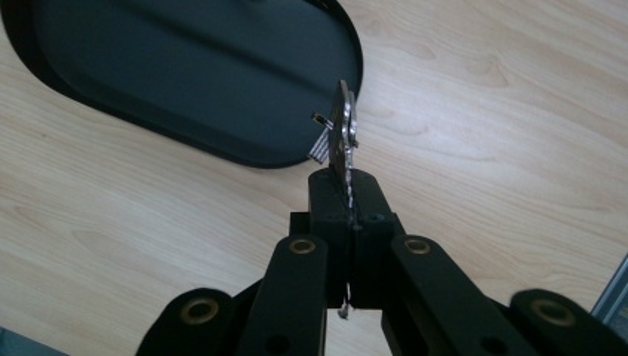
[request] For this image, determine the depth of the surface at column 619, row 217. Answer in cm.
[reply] Approx. 28.8 centimetres.
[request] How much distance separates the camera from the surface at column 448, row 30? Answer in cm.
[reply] Approx. 26.9 centimetres.
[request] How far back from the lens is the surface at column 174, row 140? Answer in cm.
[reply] Approx. 29.0 centimetres.
